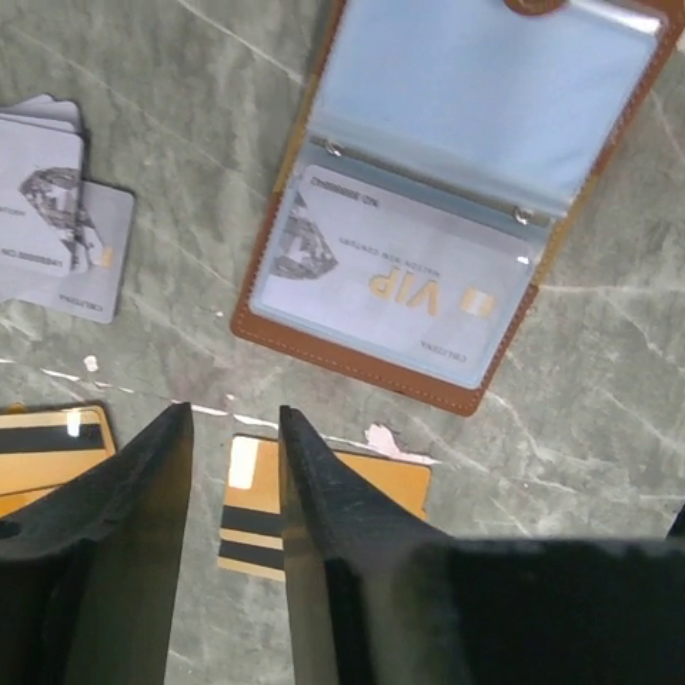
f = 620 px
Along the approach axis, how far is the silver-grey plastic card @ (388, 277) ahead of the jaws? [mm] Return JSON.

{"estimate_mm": 83}

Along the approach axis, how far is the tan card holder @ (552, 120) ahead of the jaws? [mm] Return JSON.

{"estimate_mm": 103}

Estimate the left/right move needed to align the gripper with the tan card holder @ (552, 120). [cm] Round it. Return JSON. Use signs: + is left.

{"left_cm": -10}

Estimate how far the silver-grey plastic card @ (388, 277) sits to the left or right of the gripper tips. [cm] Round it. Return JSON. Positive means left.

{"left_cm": -5}

